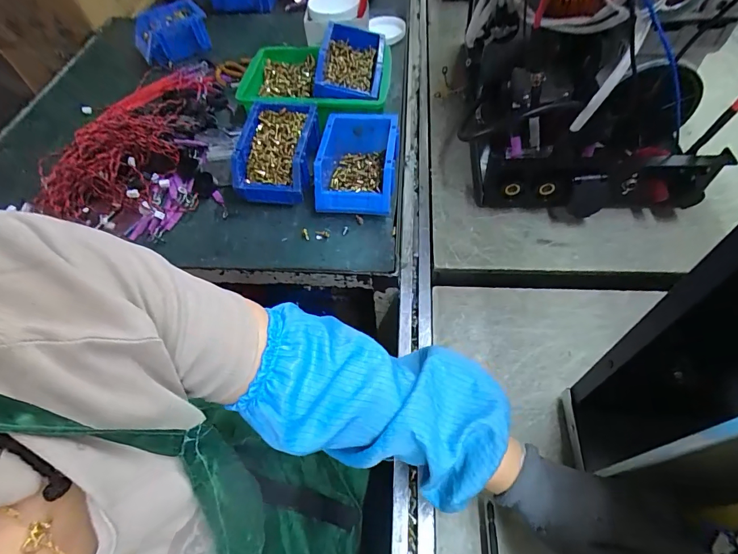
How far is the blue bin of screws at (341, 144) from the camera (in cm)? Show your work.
Endpoints: (356, 113), (356, 214)
True span ≈ 15.1 cm
Apparent span = 214 − 113 = 101 px
Focal length ≈ 390 px
Distance from the camera = focal length × true span ÷ apparent span = 390 × 15.1 ÷ 101 = 58.3 cm
